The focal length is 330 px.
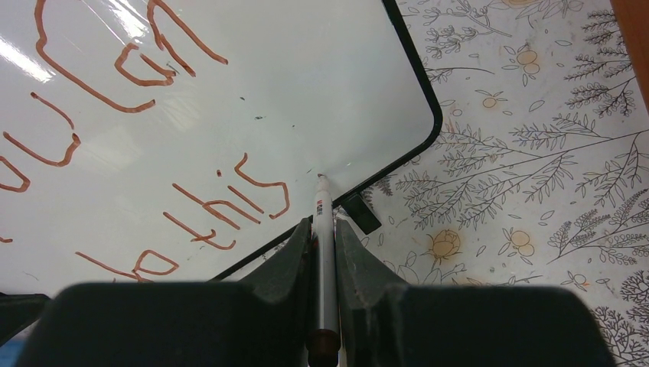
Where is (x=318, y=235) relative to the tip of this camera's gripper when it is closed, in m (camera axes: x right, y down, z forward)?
(-0.003, 0.001, -0.017)

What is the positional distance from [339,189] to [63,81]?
6.06 inches

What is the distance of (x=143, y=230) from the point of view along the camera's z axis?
0.207 m

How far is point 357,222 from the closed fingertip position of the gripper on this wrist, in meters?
0.071

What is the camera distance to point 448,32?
0.261 meters

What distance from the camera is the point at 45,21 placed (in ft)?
0.467

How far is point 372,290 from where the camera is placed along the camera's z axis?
0.074 m

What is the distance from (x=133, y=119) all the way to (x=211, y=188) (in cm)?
5.5

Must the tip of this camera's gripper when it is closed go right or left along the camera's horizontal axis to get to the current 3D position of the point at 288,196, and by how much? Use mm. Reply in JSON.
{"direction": "left", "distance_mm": 24}

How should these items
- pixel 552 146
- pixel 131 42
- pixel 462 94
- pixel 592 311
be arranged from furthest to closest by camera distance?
pixel 462 94 → pixel 552 146 → pixel 592 311 → pixel 131 42

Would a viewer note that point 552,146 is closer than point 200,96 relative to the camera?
No

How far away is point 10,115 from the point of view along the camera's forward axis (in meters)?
0.160

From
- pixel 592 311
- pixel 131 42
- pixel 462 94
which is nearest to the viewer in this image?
pixel 131 42

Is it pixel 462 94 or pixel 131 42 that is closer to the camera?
pixel 131 42

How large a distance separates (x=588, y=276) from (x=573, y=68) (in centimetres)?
13.7

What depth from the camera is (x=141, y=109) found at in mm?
168

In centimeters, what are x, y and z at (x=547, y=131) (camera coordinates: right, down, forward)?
(14.5, -3.7, 21.6)

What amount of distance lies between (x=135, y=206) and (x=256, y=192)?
0.072m

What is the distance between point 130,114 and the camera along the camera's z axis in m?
0.168

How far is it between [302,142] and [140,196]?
10.1 centimetres

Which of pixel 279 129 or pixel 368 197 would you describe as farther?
pixel 368 197

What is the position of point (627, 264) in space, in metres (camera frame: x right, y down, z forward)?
(0.168, 0.043, 0.183)

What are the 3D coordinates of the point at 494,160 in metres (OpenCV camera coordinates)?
(0.113, -0.018, 0.222)

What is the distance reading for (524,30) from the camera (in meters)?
0.240

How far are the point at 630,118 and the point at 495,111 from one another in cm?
7.6

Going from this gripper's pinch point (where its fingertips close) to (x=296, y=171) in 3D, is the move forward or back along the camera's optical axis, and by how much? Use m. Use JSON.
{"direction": "forward", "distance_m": 0.052}

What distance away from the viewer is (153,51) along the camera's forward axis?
0.507ft
